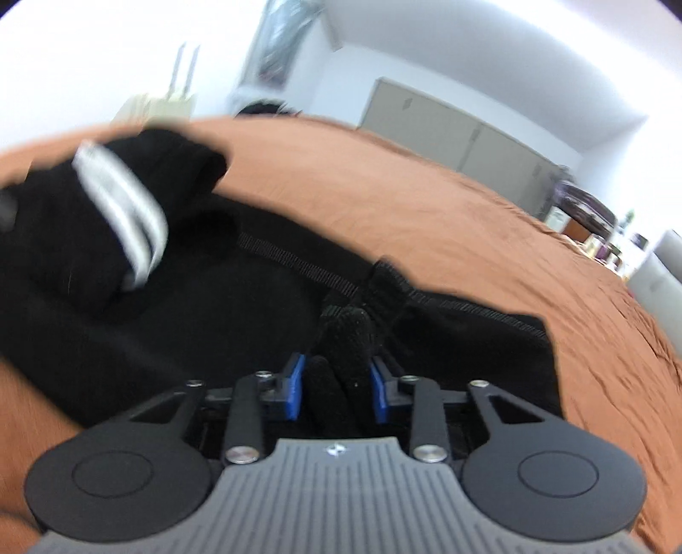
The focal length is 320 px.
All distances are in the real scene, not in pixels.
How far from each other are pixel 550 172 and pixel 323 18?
10.038 feet

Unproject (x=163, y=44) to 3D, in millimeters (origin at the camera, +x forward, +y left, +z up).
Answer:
(1217, 1060, 1413)

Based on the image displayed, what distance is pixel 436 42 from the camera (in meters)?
2.393

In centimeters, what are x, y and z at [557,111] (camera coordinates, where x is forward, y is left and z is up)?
(237.2, -215.9, 179.6)

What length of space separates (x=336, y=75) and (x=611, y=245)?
11.304ft

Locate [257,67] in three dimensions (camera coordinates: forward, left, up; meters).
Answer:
(2.149, 0.742, 1.845)

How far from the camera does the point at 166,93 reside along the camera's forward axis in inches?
52.60

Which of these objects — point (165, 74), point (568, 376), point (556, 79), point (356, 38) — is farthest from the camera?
point (356, 38)

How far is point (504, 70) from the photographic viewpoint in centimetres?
229.3

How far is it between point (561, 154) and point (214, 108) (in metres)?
3.602

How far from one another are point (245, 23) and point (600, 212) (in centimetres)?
307.3

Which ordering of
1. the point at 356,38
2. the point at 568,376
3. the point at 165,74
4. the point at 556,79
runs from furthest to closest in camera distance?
the point at 356,38
the point at 556,79
the point at 165,74
the point at 568,376

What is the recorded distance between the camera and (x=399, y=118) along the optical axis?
333.4 centimetres

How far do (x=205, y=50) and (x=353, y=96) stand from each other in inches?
86.92

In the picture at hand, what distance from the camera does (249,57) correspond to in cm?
197.5

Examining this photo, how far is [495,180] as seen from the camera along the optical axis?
3296mm

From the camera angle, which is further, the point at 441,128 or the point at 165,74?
the point at 441,128

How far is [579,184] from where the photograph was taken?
2706mm

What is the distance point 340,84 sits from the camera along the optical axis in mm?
3337

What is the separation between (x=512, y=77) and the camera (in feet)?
7.583

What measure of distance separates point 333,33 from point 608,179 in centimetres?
331.0

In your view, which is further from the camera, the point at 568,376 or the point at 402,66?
the point at 402,66

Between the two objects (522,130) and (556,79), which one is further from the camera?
(522,130)
